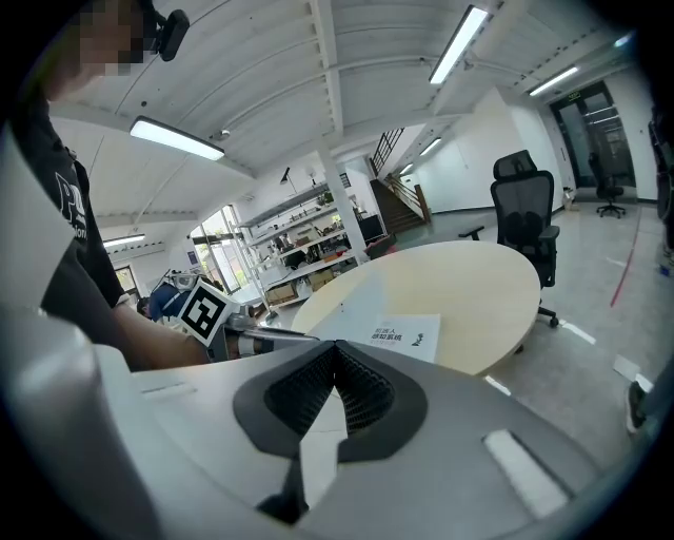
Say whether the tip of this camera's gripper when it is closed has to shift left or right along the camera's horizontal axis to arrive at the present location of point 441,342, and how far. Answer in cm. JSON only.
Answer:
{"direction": "right", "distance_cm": 22.0}

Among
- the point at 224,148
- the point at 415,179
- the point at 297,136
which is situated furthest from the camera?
the point at 415,179

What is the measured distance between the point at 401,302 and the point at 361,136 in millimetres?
3401

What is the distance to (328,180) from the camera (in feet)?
8.680

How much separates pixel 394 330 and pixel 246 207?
880.7 centimetres

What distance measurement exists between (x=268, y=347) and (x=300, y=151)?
342.1cm

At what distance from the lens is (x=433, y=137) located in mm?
3669

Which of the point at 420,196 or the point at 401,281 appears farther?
the point at 420,196

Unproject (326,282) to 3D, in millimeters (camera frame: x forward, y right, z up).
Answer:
(2759, -192, -292)

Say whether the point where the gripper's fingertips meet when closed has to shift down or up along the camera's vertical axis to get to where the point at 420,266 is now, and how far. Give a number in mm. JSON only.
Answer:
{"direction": "up", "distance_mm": 49}

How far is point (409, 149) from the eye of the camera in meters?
4.009

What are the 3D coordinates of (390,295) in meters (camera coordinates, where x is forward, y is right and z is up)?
(0.557, 0.189, -0.111)

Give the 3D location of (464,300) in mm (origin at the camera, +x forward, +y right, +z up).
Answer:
(353, 338, -92)

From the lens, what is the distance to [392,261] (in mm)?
956

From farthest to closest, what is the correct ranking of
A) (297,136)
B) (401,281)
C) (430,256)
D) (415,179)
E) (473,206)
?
1. (415,179)
2. (473,206)
3. (297,136)
4. (430,256)
5. (401,281)

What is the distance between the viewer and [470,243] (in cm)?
68.7

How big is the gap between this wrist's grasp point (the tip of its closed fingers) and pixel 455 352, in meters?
0.285

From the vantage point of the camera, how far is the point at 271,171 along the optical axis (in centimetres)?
277.6

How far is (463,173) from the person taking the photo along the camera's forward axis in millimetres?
3432

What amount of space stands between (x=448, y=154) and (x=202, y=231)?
9119 mm

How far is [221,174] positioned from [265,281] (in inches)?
85.75

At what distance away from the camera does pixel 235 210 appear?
23.258ft

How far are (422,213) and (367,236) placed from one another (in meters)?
2.114

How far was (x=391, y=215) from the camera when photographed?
562.8cm

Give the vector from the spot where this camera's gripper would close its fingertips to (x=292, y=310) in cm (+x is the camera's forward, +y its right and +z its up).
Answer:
(272.3, -84.0, -78.5)

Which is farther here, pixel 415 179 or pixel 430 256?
pixel 415 179
